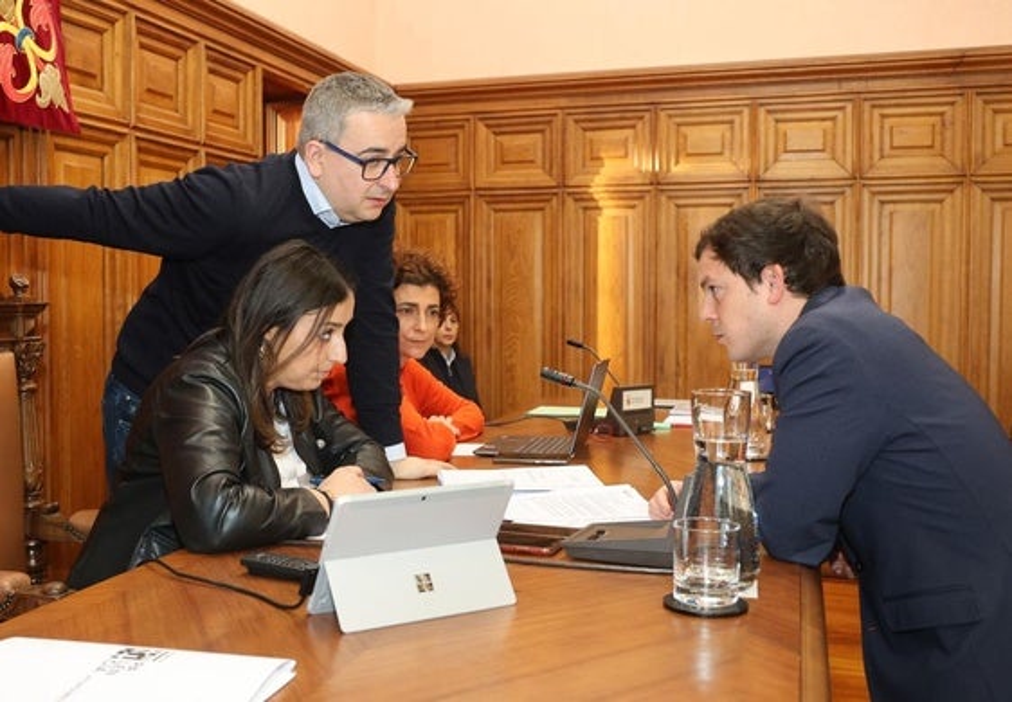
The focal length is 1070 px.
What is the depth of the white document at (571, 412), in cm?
354.3
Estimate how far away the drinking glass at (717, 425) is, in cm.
214.8
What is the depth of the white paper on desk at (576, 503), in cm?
179.4
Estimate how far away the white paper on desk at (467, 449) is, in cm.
265.9
